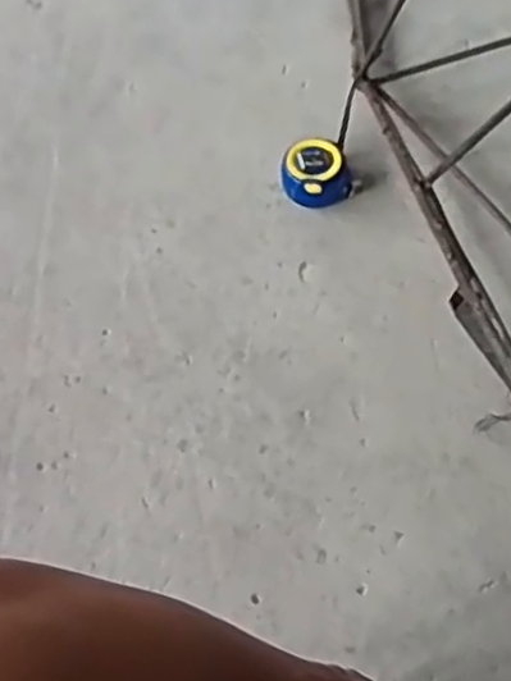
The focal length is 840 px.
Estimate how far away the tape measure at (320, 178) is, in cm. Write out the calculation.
Opposite edges: (280, 181), (359, 181)
Real span ≈ 8.5 cm
Span in pixels = 359 − 280 = 79 px
Depth = focal length × real span ÷ span in pixels = 840 × 8.5 ÷ 79 = 90.4 cm
